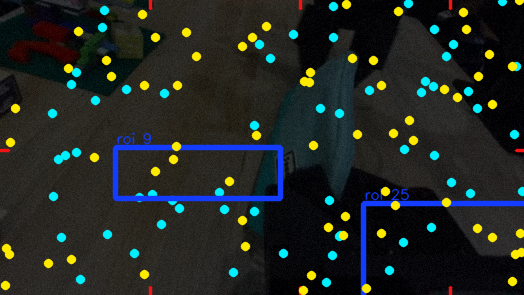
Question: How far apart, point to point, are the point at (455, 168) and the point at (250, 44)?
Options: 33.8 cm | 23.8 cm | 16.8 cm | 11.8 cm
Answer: 33.8 cm

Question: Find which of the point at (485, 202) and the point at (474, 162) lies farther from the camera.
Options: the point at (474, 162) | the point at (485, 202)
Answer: the point at (474, 162)

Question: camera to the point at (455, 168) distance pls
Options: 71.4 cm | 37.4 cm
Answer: 37.4 cm

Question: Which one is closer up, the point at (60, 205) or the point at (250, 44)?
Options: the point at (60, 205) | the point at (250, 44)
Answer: the point at (60, 205)

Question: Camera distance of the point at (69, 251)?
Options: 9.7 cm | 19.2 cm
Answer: 19.2 cm

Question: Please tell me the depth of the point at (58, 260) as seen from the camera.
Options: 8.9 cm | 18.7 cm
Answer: 18.7 cm

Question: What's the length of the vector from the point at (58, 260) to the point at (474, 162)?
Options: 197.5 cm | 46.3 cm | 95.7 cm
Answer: 46.3 cm

